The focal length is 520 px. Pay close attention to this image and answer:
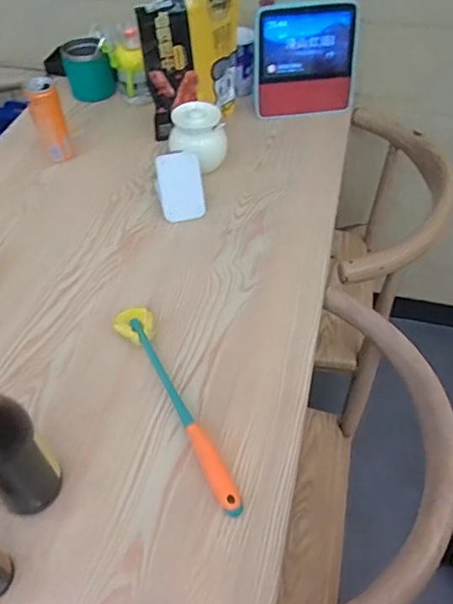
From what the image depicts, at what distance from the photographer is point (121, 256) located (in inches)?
32.36

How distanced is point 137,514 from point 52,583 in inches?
4.03

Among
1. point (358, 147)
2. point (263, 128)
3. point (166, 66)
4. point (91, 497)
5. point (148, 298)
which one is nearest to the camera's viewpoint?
point (91, 497)

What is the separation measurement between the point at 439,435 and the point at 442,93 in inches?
36.12

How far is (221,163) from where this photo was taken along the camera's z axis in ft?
3.156

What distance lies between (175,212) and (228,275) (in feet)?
0.500

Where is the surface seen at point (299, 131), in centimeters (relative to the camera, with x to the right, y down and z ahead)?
(14.3, -33.7, 102.0)

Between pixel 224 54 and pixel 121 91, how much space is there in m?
0.267

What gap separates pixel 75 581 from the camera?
1.704 feet

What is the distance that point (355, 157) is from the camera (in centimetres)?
123.0

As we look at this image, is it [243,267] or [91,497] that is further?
[243,267]

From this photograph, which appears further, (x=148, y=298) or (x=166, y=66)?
(x=166, y=66)

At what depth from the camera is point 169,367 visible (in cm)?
67.7

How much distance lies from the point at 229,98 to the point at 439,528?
0.847 m

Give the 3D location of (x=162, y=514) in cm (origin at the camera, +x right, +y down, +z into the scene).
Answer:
(-6.9, 22.9, 55.8)

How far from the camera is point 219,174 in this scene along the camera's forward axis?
0.946 m

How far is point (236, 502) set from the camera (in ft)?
1.819

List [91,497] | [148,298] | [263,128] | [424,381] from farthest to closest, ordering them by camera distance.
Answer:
1. [263,128]
2. [148,298]
3. [424,381]
4. [91,497]

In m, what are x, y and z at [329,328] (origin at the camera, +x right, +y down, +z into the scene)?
(0.224, 0.057, 1.128)

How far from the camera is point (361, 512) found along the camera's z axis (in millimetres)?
1245

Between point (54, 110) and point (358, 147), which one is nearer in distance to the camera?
point (54, 110)

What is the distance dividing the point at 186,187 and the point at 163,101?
243 millimetres

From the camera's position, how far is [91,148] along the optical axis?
1006 millimetres
